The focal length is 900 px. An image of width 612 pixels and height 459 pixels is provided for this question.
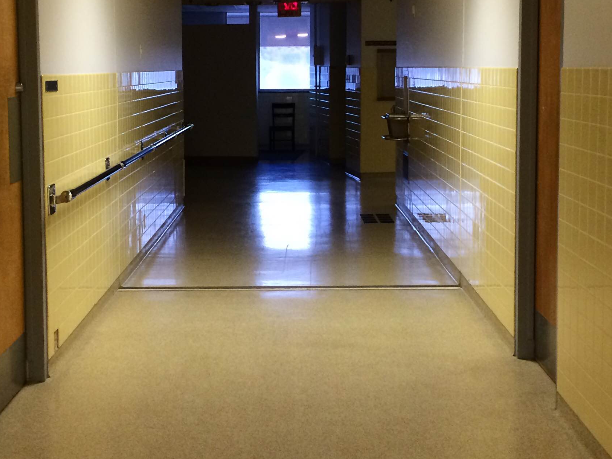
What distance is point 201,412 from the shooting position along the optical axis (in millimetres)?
4324

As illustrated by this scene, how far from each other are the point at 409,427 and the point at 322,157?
12001mm

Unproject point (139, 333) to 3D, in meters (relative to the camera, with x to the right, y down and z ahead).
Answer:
(-1.03, 0.64, 5.59)

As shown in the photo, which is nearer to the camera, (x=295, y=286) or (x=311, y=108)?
(x=295, y=286)

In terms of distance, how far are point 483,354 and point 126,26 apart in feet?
12.2

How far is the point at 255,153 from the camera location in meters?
15.6

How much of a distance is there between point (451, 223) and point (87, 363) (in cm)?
324

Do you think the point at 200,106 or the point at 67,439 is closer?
the point at 67,439

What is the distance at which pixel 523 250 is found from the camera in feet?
16.8

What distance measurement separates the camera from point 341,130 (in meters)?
14.9

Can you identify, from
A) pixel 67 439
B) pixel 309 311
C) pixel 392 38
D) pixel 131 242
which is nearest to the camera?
pixel 67 439

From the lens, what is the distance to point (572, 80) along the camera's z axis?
397 cm

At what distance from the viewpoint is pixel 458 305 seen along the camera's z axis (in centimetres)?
626

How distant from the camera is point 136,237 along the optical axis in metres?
7.41

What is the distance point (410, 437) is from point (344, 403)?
483 millimetres

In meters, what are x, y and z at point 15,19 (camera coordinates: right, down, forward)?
(-1.45, -1.05, 4.37)

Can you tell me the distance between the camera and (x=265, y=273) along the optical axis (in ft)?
23.5

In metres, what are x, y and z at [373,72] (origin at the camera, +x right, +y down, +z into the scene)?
(0.95, -2.21, 12.50)

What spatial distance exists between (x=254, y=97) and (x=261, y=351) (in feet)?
34.9

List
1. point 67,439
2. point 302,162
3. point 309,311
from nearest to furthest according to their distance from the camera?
point 67,439 < point 309,311 < point 302,162

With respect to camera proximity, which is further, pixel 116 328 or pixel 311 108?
pixel 311 108

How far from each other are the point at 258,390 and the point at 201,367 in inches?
19.1

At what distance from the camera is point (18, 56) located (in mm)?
4429
